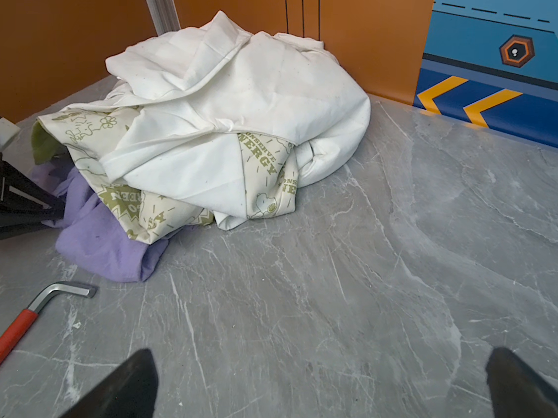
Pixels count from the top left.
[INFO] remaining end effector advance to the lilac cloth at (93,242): 224 millimeters
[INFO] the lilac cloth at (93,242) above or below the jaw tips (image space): Above
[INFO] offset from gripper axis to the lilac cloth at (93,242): Left 236 millimeters, down 131 millimeters
